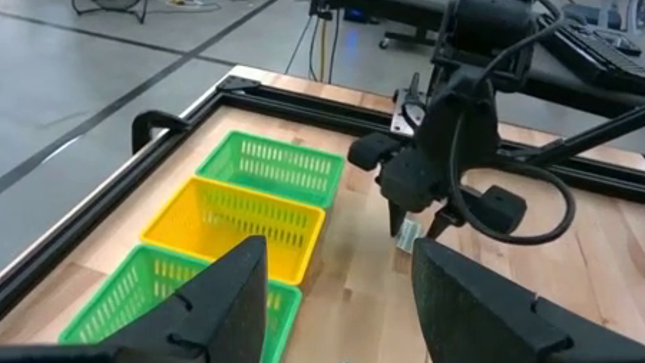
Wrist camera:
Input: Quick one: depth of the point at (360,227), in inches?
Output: 22.4 inches
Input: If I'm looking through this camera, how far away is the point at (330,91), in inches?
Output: 34.0 inches
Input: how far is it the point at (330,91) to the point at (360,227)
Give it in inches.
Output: 14.5 inches
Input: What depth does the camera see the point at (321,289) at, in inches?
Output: 18.9 inches
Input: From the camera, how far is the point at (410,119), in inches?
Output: 29.8 inches
